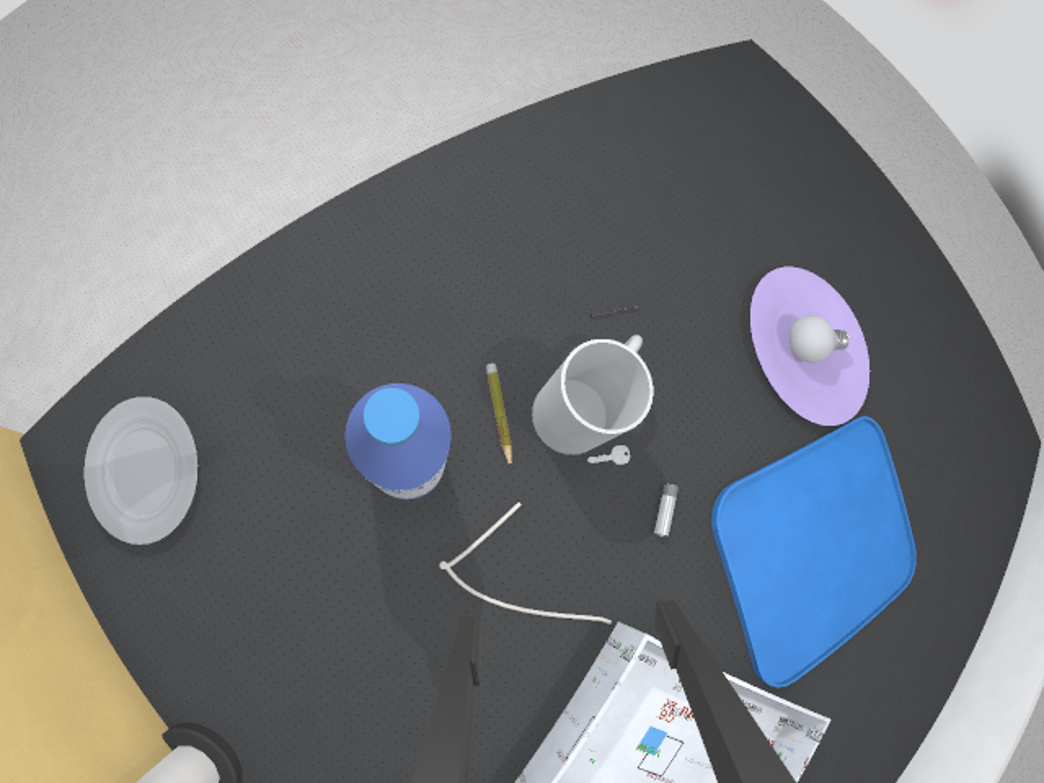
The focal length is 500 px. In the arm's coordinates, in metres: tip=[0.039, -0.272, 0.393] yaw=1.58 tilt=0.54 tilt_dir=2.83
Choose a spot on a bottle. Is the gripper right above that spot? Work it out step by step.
Bottle: pixel (393, 429)
Where the gripper would land: (466, 553)
Error right in the picture ~ -0.050 m
Error up in the picture ~ 0.075 m
Picture right, in the arm's axes = (cos(yaw), sin(yaw)) = (cos(1.58), sin(1.58)) = (-0.009, 1.000)
Picture up, in the arm's axes = (-sin(yaw), cos(yaw)) = (-1.000, -0.009)
Move = error right * picture right + error up * picture up = -0.050 * (-0.009, 1.000) + 0.075 * (-1.000, -0.009) = (-0.075, -0.051) m
New position = tip + move = (0.039, -0.272) + (-0.075, -0.051) = (-0.036, -0.323) m
Length of the move = sqrt((-0.075)**2 + (-0.051)**2) = 0.091 m
Lined up (within 0.02 m)? 0.091 >= 0.02, so no
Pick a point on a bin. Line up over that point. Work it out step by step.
Bin: pixel (654, 723)
Where the gripper would land: (466, 553)
Error right in the picture ~ 0.174 m
Error up in the picture ~ -0.194 m
Picture right, in the arm's axes = (cos(yaw), sin(yaw)) = (cos(1.58), sin(1.58)) = (-0.009, 1.000)
Picture up, in the arm's axes = (-sin(yaw), cos(yaw)) = (-1.000, -0.009)
Move = error right * picture right + error up * picture up = 0.174 * (-0.009, 1.000) + (-0.194) * (-1.000, -0.009) = (0.192, 0.176) m
New position = tip + move = (0.039, -0.272) + (0.192, 0.176) = (0.231, -0.096) m
Length of the move = sqrt(0.192**2 + 0.176**2) = 0.260 m
Lined up before moving (within 0.02 m)? 0.260 >= 0.02, so no
